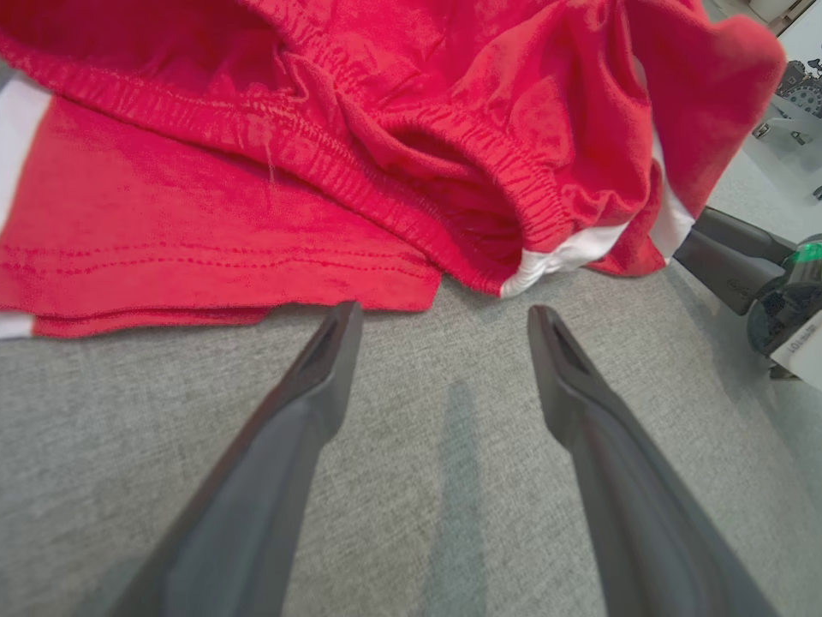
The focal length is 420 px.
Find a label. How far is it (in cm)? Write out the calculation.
Position in the image: (799, 339)
Edges: (779, 363), (815, 313)
Size in pixels = √((815 - 779)² + (363 - 313)²) = 62 px
Real size ≈ 2.5 cm
Depth = focal length × real size / size in pixels = 420 × 2.5 / 62 = 16.9 cm
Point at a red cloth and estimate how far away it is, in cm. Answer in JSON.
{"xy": [312, 151], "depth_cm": 12.4}
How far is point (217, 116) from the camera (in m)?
0.124
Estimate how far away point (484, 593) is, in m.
0.108
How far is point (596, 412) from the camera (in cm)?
7.3
